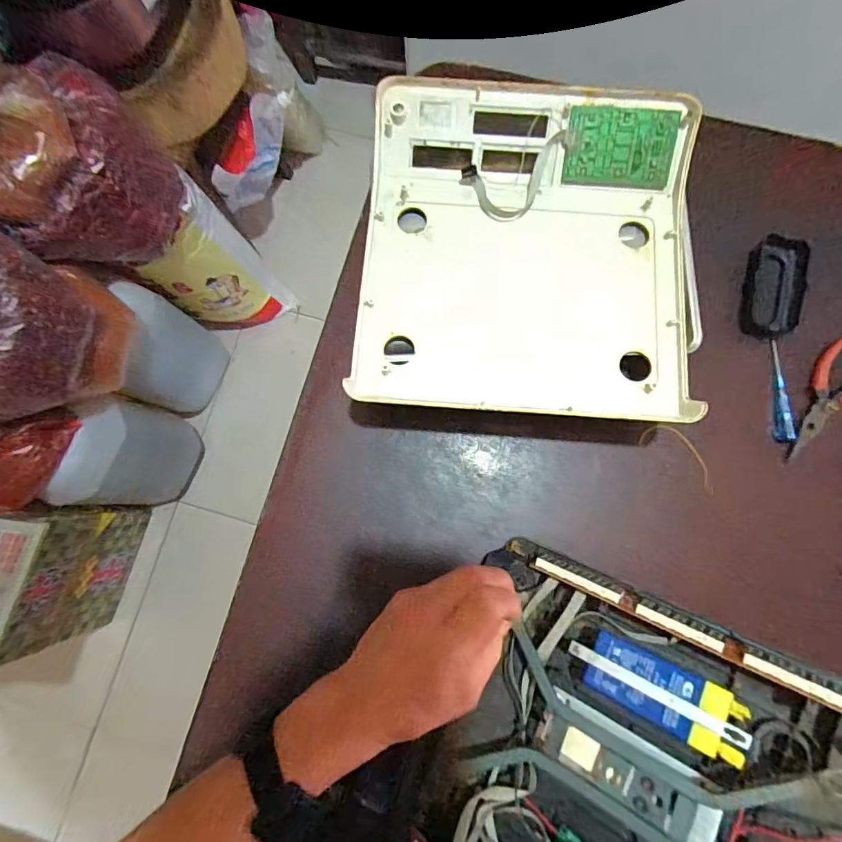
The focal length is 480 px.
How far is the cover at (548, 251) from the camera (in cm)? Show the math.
Opposite edges: (363, 249), (692, 249)
Real size across the view ≈ 34.5 cm
Size in the image = 692 − 363 = 329 px
Distance from the camera = focal length × real size ÷ size in the image = 480 × 34.5 ÷ 329 = 50.3 cm
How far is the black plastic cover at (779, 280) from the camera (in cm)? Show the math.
Opposite edges: (784, 236), (763, 339)
Real size across the view ≈ 11.9 cm
Size in the image = √((784 − 763)² + (339 − 236)²) = 105 px
Distance from the camera = focal length × real size ÷ size in the image = 480 × 11.9 ÷ 105 = 54.4 cm
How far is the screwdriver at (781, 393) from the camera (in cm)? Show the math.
Opposite edges: (776, 341), (778, 443)
Real size across the view ≈ 11.0 cm
Size in the image = √((778 − 776)² + (443 − 341)²) = 102 px
Distance from the camera = focal length × real size ÷ size in the image = 480 × 11.0 ÷ 102 = 51.8 cm
